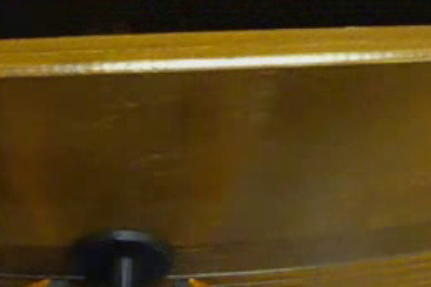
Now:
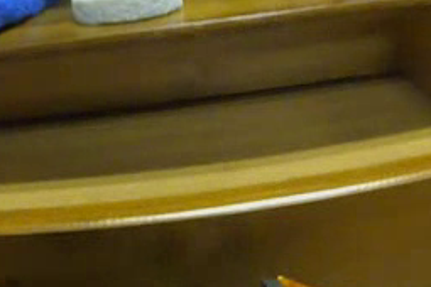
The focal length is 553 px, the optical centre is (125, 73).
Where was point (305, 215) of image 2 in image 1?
moved
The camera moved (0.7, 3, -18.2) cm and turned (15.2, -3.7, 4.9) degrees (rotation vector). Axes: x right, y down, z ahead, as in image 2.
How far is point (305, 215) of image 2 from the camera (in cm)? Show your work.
Same point in image 1: it moved, so can't triangulate
Depth ≈ 14.3 cm
